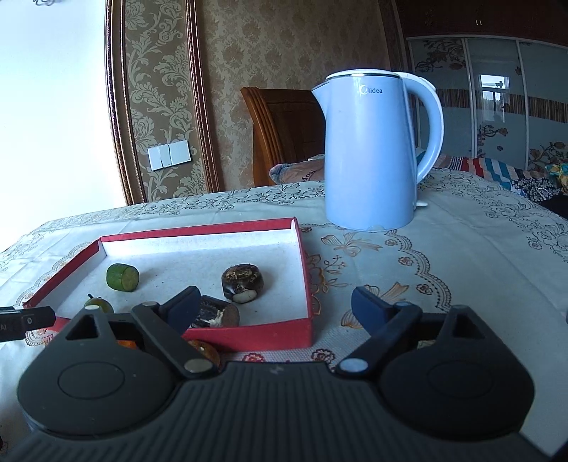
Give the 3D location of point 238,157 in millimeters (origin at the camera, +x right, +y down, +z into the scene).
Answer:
(-181, -331, 1268)

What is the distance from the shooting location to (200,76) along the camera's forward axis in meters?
0.98

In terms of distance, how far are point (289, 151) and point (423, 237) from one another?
1.05m

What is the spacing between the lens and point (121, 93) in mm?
776

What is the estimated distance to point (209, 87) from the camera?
107.9 cm

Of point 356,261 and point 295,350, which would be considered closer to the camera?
point 295,350

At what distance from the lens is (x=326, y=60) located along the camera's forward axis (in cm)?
157.1

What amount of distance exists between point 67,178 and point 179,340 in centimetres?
105.6

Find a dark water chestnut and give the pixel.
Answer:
(242,283)

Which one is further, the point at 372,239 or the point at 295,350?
the point at 372,239

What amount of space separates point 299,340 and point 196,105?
107.5cm

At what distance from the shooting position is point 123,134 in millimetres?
824

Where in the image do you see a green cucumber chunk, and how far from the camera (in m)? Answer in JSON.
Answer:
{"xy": [122, 277], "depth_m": 0.266}

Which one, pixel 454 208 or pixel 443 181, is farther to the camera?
pixel 443 181

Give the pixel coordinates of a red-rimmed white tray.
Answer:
(307, 277)

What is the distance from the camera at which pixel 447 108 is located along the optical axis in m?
2.66

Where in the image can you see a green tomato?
[97,305]

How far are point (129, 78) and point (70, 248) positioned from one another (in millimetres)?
715

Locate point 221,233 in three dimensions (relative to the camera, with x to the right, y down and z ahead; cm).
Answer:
(-7.4, 1.2, 35.5)

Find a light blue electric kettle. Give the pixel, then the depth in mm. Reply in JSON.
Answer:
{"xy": [372, 149], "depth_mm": 339}

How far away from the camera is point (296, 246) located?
13.33 inches

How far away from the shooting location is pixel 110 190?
0.87m
